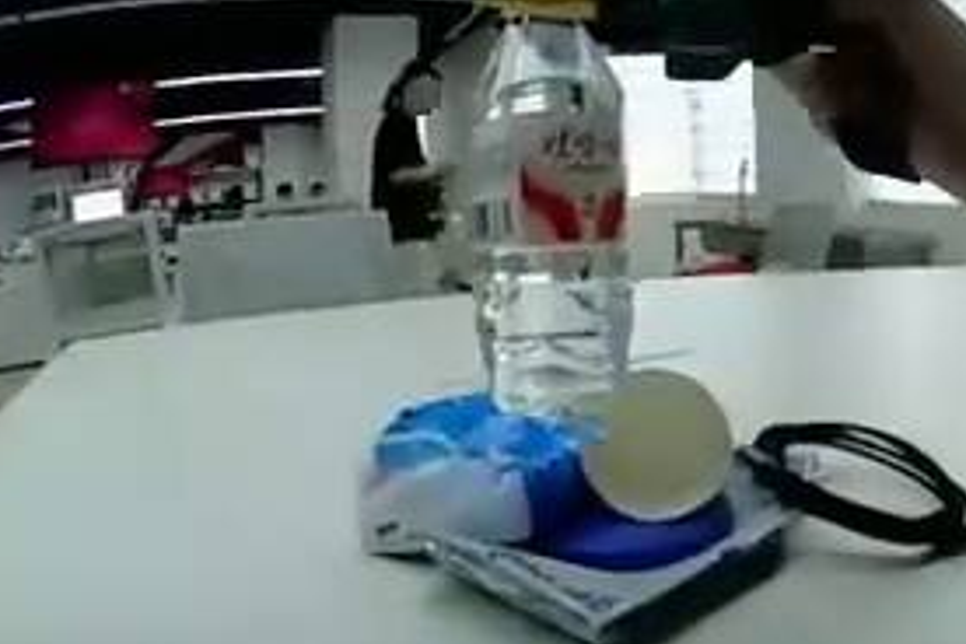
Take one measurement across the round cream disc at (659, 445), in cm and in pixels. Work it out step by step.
Actual span ≈ 6.8 cm
Endpoints: (607, 498), (709, 396)
Span in the image = √((709 - 607)² + (498 - 396)²) = 144 px
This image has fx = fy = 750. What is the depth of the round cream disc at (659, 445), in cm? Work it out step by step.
Depth = focal length · actual span / span in the image = 750 · 6.8 / 144 = 35.4 cm
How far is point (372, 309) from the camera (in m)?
1.179
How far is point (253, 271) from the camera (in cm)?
136.8
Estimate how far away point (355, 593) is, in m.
0.319
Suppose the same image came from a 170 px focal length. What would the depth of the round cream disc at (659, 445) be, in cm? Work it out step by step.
Depth = focal length · actual span / span in the image = 170 · 6.8 / 144 = 8.0 cm
